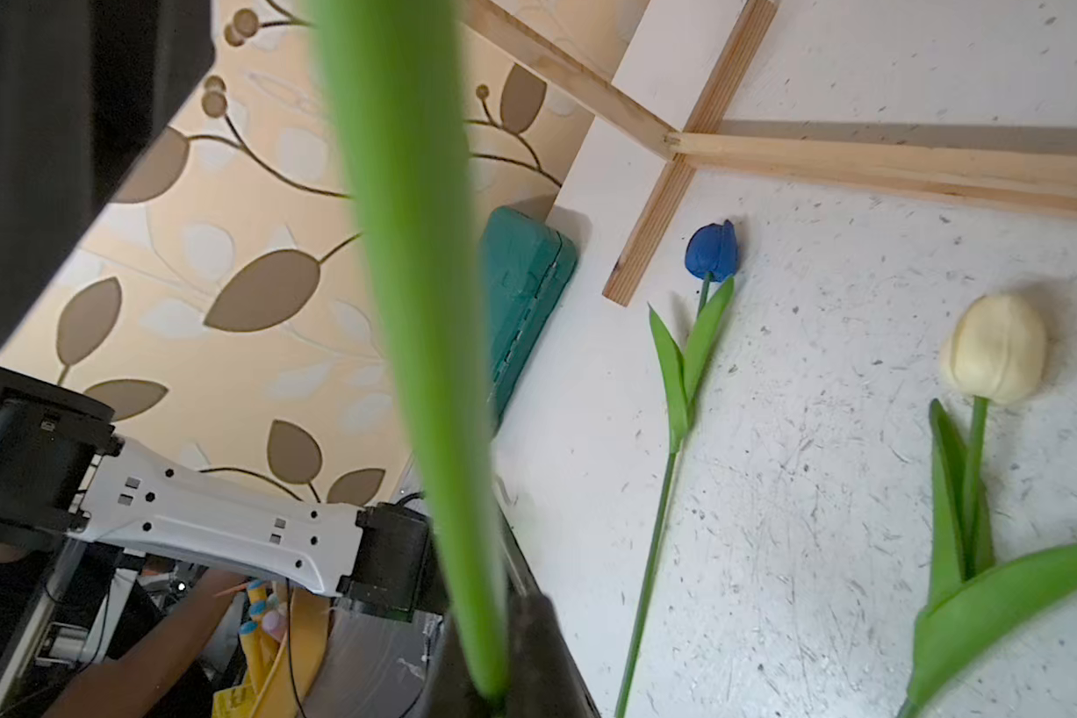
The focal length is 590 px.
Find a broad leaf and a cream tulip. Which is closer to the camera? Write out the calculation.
Broad leaf: at (660, 333), depth ≈ 44.3 cm
Cream tulip: at (999, 344), depth ≈ 24.3 cm
Comparison: 24.3 < 44.3
Closer: cream tulip
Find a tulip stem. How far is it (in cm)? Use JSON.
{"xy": [648, 582], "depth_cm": 39.9}
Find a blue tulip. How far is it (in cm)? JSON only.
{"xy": [713, 248], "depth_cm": 42.3}
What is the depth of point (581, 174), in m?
0.71
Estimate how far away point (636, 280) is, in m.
0.53
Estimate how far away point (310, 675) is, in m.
0.85
